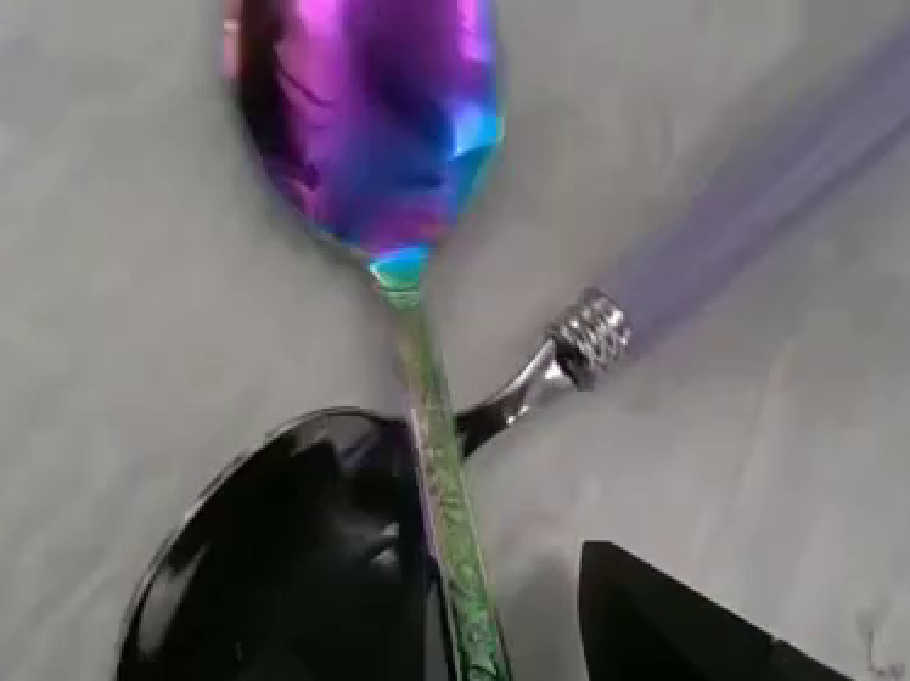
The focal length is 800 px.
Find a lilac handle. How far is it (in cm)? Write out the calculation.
Location: (777, 181)
Edge pixels: (752, 151), (805, 214)
Span in the image = √((805 − 752)² + (214 − 151)²) = 82 px
Actual span ≈ 1.3 cm
Depth = focal length × actual span / span in the image = 800 × 1.3 / 82 = 12.7 cm
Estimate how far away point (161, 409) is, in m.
0.109
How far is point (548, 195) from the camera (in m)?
0.123
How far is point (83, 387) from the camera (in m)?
0.111
